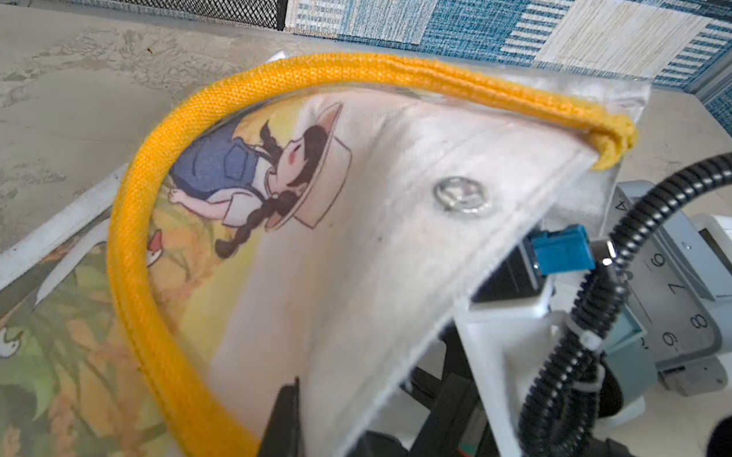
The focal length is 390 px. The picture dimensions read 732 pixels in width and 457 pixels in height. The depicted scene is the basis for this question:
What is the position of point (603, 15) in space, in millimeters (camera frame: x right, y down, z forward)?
(365, -312, 624)

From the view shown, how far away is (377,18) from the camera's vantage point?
0.554m

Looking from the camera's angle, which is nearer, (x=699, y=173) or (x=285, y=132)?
(x=699, y=173)

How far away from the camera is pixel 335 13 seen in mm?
533

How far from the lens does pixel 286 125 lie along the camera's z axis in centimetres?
17.3

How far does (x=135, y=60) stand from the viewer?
1.338ft

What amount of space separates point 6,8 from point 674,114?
99.0 cm

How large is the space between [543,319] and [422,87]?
0.299 feet

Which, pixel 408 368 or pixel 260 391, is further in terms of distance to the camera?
pixel 260 391

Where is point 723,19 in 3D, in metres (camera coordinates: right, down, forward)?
(0.571, -0.319, 0.673)

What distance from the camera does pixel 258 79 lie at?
0.173 meters

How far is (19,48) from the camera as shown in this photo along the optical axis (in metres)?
0.367

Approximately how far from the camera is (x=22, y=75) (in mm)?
353

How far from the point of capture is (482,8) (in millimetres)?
573

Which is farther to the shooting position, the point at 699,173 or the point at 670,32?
the point at 670,32

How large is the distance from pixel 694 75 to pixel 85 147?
0.989 metres

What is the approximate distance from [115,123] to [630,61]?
2.672ft

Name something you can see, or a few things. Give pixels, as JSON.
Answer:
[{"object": "canvas bag", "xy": [383, 242]}]
